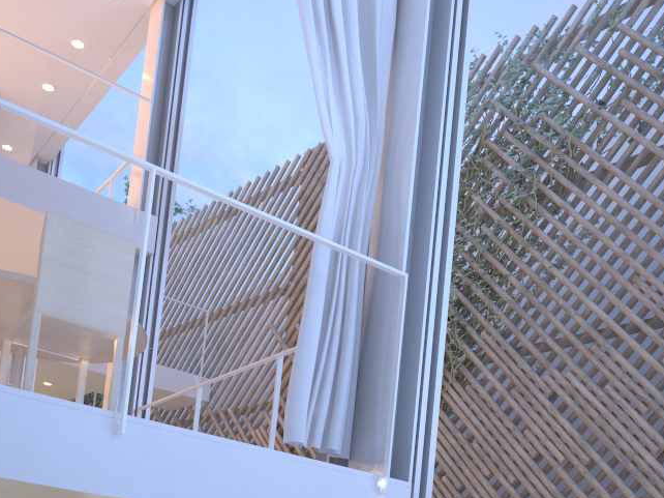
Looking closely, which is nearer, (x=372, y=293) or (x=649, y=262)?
(x=372, y=293)

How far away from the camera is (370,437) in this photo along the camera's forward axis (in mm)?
2077

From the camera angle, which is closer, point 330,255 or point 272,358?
point 330,255

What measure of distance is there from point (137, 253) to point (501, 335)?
68.6 inches

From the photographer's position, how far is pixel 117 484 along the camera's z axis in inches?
63.1

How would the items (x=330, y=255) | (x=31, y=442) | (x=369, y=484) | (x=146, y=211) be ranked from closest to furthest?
(x=31, y=442) → (x=146, y=211) → (x=369, y=484) → (x=330, y=255)

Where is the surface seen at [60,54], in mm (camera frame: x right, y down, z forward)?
(-1348, -893, 4876)

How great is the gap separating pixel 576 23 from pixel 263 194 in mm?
2496

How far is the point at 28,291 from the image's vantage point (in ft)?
6.71

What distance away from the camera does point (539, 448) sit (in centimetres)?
382

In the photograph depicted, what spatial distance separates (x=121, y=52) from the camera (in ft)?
15.8

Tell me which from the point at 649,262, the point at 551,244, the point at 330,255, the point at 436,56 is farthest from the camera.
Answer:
the point at 551,244

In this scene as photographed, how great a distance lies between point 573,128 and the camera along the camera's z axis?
172 inches

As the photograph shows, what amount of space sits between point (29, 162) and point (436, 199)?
414 centimetres

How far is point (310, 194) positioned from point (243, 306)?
2.90 feet

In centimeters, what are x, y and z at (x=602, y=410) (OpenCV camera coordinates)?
(117, 66, 366)

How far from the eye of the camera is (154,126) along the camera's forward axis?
4.22 meters

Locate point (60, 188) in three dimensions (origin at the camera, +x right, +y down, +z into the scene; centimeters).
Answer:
(-110, -22, 377)

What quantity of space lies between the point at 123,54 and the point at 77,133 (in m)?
3.18

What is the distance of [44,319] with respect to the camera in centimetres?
181

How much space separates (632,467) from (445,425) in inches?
46.5

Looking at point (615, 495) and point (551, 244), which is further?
point (615, 495)

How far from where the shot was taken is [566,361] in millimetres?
3908
